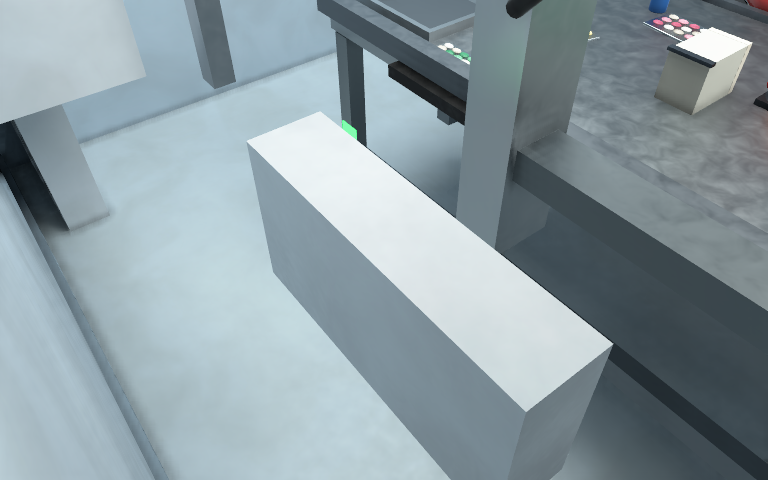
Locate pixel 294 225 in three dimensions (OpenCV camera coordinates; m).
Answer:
(-0.151, -0.024, 1.037)

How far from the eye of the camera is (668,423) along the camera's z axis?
168.1cm

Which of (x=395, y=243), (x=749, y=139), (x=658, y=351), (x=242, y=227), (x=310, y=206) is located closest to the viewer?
(x=395, y=243)

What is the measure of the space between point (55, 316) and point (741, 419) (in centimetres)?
198.3

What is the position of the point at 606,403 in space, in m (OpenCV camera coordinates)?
(0.725, 0.533, 2.002)

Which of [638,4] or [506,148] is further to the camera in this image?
[638,4]

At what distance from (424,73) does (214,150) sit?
154.5 centimetres

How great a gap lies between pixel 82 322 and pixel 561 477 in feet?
5.490

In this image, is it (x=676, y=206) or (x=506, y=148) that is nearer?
(x=676, y=206)

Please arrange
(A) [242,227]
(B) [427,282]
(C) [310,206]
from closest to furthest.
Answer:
(B) [427,282] → (C) [310,206] → (A) [242,227]

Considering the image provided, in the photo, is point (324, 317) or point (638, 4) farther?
point (638, 4)

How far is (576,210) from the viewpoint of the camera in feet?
3.493

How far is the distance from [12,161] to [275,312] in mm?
1645

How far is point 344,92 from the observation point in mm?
2366

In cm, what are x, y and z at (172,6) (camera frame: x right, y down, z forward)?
(-102.9, -113.6, 298.8)

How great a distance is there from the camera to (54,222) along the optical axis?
2.669 m

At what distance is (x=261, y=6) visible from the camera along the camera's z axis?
327.5 centimetres

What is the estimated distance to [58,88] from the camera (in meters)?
1.735

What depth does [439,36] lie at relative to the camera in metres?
2.014

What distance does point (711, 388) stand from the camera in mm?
2037

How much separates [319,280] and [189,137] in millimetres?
2315

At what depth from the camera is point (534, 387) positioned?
0.697 metres

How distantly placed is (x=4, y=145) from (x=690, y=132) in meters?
2.875
